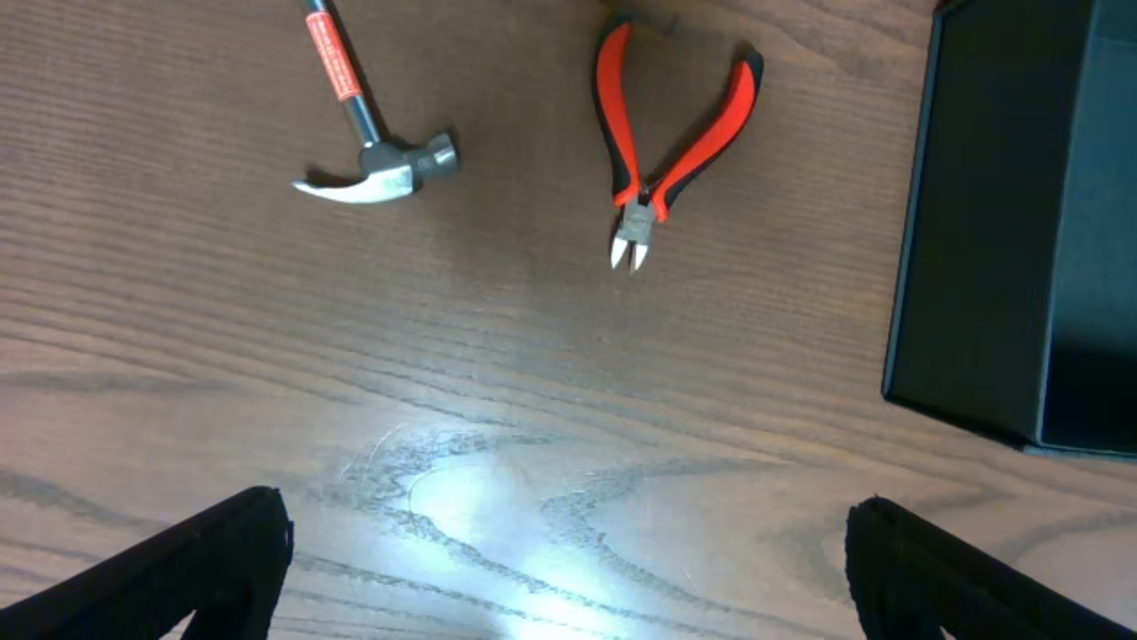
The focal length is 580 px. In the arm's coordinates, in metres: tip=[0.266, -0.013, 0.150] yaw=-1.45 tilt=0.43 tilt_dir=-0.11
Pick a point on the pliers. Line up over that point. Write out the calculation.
Pliers: at (645, 201)
Going straight down, the gripper lands at: (533, 381)
Gap right in the image ≈ 0.048 m
Gap up in the image ≈ 0.078 m
Image right, in the arm's axes = (cos(yaw), sin(yaw)) = (cos(-1.45), sin(-1.45)) = (0.121, -0.993)
Image up, in the arm's axes = (-sin(yaw), cos(yaw)) = (0.993, 0.121)
Move = gap right × image right + gap up × image up = 0.048 × (0.121, -0.993) + 0.078 × (0.993, 0.121) = (0.083, -0.038) m
Goal = tip + move = (0.266, -0.013) + (0.083, -0.038) = (0.349, -0.051) m
Length of the move = √(0.083² + (-0.038)²) = 0.091 m
Lined up already (within 0.02 m)? 0.091 ≥ 0.02, so no
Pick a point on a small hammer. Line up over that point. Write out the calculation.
Small hammer: at (397, 168)
Going straight down, the gripper lands at: (533, 381)
Gap right in the image ≈ -0.056 m
Gap up in the image ≈ 0.088 m
Image right, in the arm's axes = (cos(yaw), sin(yaw)) = (cos(-1.45), sin(-1.45)) = (0.121, -0.993)
Image up, in the arm's axes = (-sin(yaw), cos(yaw)) = (0.993, 0.121)
Move = gap right × image right + gap up × image up = -0.056 × (0.121, -0.993) + 0.088 × (0.993, 0.121) = (0.081, 0.066) m
Goal = tip + move = (0.266, -0.013) + (0.081, 0.066) = (0.347, 0.053) m
Length of the move = √(0.081² + 0.066²) = 0.104 m
Lined up already (within 0.02 m)? 0.104 ≥ 0.02, so no
